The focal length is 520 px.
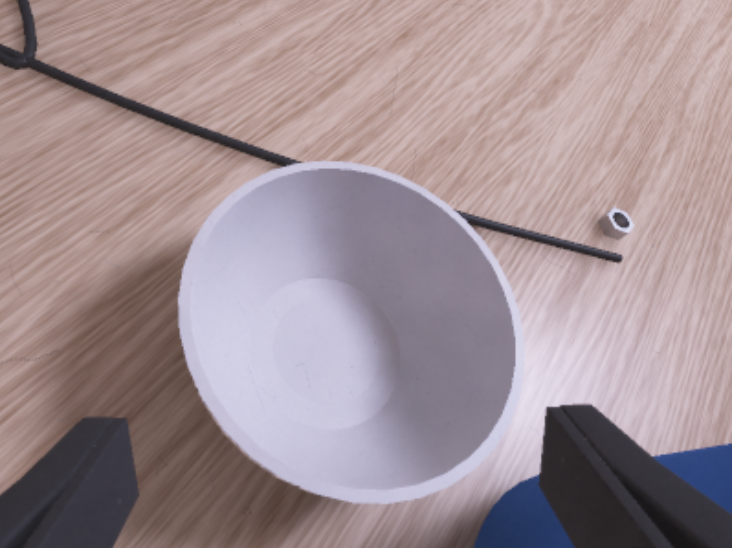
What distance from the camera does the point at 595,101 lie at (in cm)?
30.9

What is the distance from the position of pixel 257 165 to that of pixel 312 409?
0.330 ft

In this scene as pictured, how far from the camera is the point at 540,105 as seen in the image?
290 millimetres

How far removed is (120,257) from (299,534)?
10.7 centimetres

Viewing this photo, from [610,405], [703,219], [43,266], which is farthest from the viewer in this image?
[703,219]

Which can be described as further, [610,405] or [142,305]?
[610,405]

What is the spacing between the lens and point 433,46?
11.09 inches

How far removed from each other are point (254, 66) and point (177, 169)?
0.069 m

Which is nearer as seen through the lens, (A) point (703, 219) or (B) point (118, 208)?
(B) point (118, 208)

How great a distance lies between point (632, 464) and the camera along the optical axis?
7.6 centimetres

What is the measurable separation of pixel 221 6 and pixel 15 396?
0.194m

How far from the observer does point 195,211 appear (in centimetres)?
18.9

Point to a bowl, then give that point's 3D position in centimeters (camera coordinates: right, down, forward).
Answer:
[351,332], at (-0.6, 2.1, 18.5)

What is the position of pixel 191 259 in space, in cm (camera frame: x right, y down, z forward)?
(-4.7, -0.4, 13.4)

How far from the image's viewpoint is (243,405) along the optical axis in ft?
0.493

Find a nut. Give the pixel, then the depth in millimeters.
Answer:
(615, 224), 255 millimeters

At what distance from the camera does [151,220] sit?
18.1 cm

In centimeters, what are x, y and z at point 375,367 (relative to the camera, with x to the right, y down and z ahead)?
(0.3, 3.3, 18.2)

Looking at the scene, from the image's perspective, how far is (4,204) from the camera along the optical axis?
0.165m
